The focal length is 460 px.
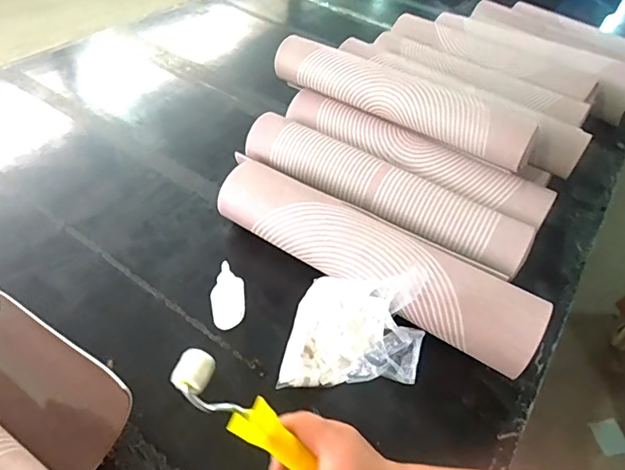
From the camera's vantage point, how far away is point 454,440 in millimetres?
538

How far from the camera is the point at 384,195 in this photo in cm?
72.6

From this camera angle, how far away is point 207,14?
1.41 metres

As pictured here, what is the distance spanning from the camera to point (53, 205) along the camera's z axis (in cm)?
74.8

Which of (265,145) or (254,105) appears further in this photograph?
(254,105)

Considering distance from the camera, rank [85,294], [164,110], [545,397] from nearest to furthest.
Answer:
[85,294], [164,110], [545,397]

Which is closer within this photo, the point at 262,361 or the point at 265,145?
the point at 262,361

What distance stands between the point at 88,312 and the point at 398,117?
0.59 meters

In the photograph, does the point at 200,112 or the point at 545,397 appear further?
the point at 545,397

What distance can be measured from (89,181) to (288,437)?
0.60 m

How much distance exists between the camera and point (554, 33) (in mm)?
1560

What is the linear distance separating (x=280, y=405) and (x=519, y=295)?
0.33 m

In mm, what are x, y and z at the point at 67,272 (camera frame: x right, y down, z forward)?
(-349, 53, 657)

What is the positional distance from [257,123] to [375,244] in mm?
331

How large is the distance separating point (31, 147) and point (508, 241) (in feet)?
2.75

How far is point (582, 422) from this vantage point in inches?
63.57

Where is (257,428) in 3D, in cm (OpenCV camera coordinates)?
(-4.8, 16.8, 40.3)

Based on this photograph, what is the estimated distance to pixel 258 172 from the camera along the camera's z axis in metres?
0.74

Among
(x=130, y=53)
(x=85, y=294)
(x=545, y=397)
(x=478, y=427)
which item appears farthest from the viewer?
(x=545, y=397)

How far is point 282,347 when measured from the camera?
0.61 metres

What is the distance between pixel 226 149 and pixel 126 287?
0.34m

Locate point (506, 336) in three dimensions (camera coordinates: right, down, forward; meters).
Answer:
(0.232, 0.121, 0.551)

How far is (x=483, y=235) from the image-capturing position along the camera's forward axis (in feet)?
2.21
